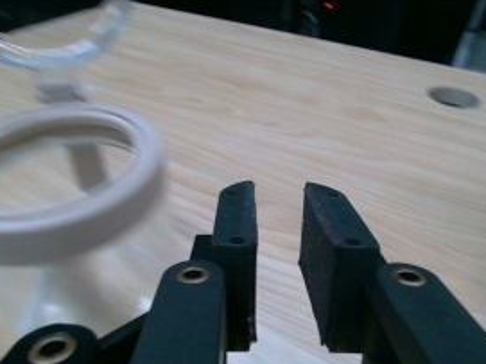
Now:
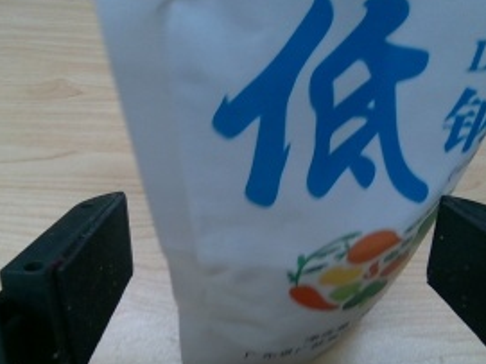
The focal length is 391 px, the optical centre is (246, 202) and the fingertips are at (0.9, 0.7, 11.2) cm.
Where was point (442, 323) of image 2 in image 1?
out of view
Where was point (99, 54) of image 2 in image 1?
[396, 97]
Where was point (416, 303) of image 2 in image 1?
out of view
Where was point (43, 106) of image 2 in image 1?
[358, 123]
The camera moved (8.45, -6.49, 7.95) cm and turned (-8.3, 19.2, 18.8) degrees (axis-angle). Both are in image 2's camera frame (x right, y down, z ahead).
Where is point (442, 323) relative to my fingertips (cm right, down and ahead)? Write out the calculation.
In image 1: out of view, so can't triangulate
Depth by eye ≈ 16.2 cm
Right of the camera = (x - centre x) * depth / focal length = (442 - 246) * 16.2 / 391 = 8.1 cm
Down from the camera = (y - centre y) * depth / focal length = (323 - 202) * 16.2 / 391 = 5.0 cm
From the fingertips = (right, down, depth) - fingertips = (8.1, 5.0, 16.2) - (0.9, 0.7, 11.2) = (7.2, 4.3, 5.0) cm
Between the fingers? no
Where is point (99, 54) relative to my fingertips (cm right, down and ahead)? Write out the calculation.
In image 1: (396, 97)
Lens distortion: small
With the camera's turn undone = (396, 97) rotated by (8.3, -19.2, -18.8) degrees = (214, 19)
Disparity in x = 214 - 99 = 115 px
Pixels from centre = 214 - 246 = -32 px
Depth = (focal length * move right - pixels from centre * move ahead) / disparity = (391 * 8.45 - (-32) * 7.95) / 115 = (3303.95 - (-254.4)) / 115 = 3558.35 / 115 = 30.9 cm
Right of the camera = (x - centre x) * depth / focal length = (99 - 246) * 30.9 / 391 = -11.6 cm
Down from the camera = (y - centre y) * depth / focal length = (54 - 202) * 30.9 / 391 = -11.7 cm
From the fingertips = (right, down, depth) - fingertips = (-11.6, -11.7, 30.9) - (0.9, 0.7, 11.2) = (-12.5, -12.4, 19.7) cm
Between the fingers? no
